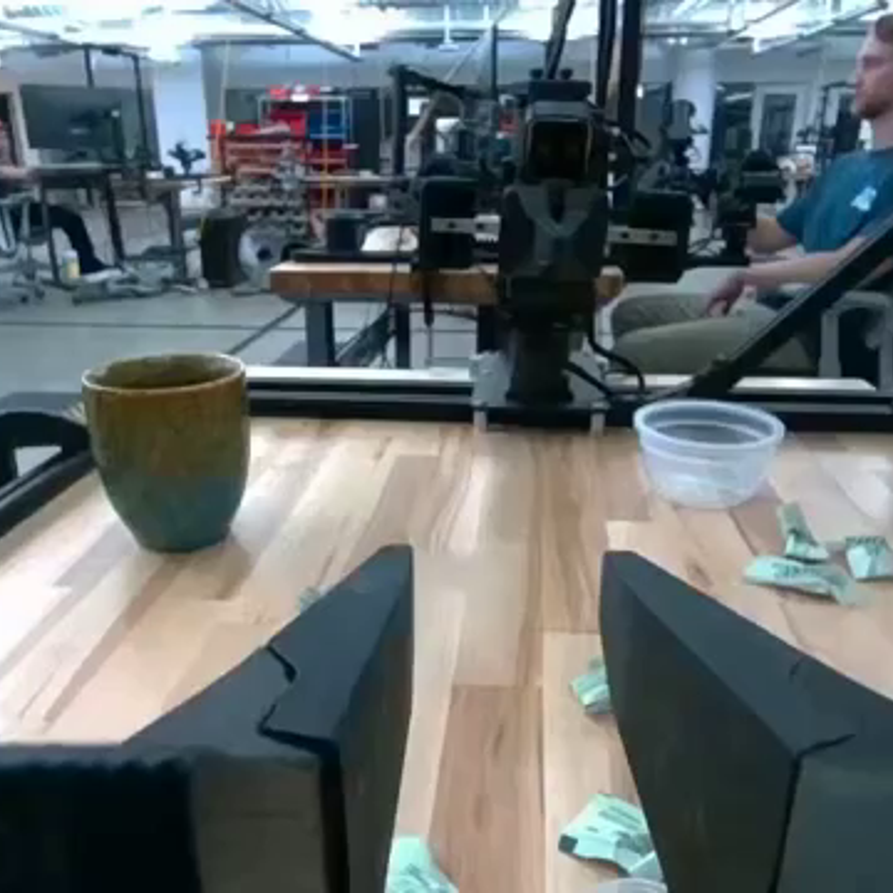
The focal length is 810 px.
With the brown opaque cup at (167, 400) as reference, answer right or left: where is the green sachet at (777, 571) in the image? Right
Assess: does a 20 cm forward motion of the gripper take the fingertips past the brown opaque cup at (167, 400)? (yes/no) No
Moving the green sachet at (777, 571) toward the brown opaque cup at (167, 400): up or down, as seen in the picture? Up
